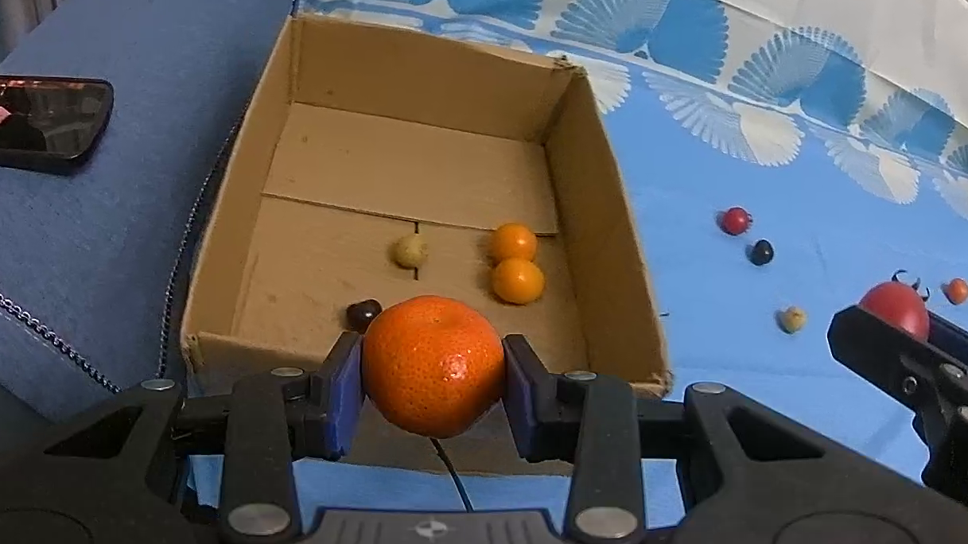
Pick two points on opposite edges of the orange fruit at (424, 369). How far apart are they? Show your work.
True size: about 3.3 cm
Edges: (381, 412), (481, 315)
Apparent size = sqrt((481 - 381)^2 + (412 - 315)^2) = 139 px
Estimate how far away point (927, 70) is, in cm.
76.9
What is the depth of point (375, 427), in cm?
34.3
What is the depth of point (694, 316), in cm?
53.2
